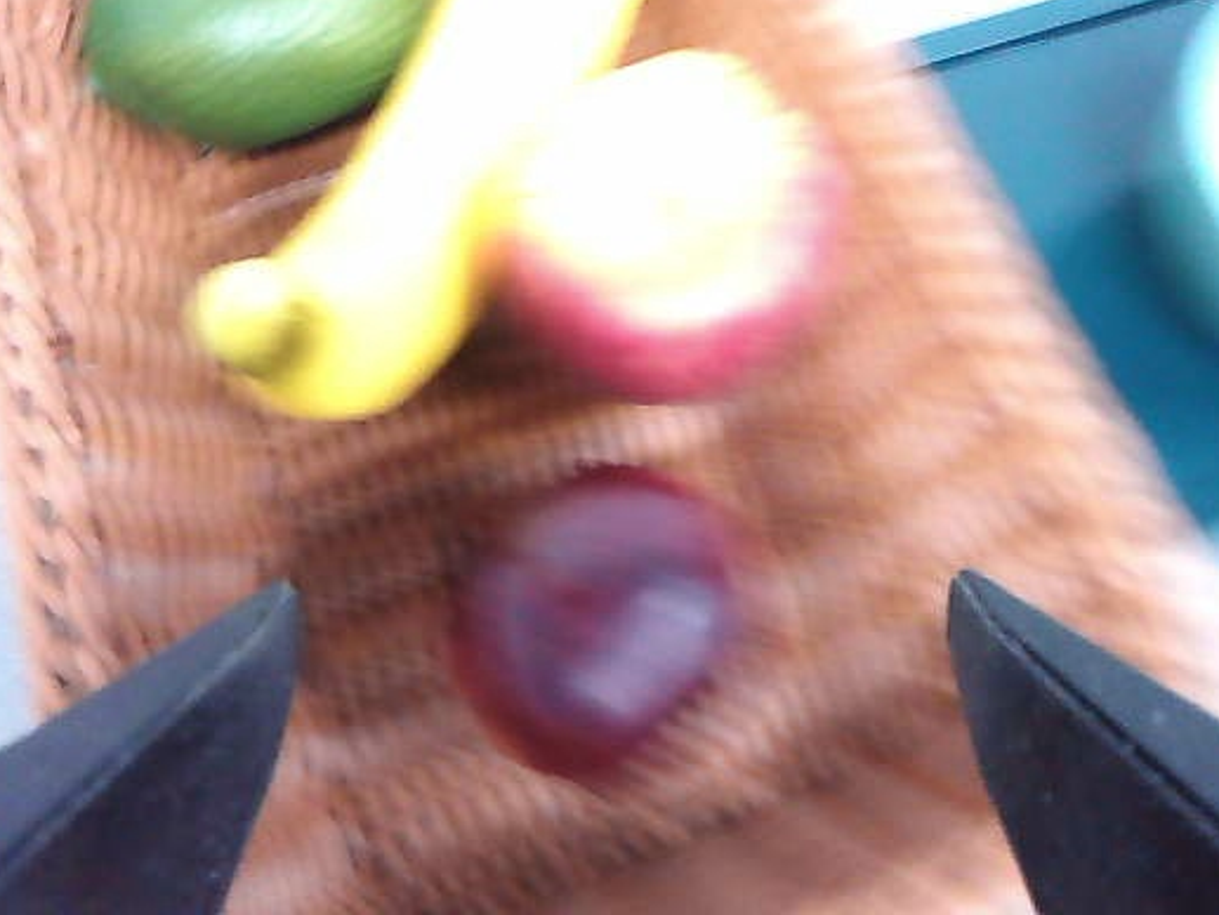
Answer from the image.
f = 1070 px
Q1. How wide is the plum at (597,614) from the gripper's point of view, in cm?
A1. Maybe 5.5 centimetres.

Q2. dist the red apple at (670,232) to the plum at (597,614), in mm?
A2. I get 73 millimetres.

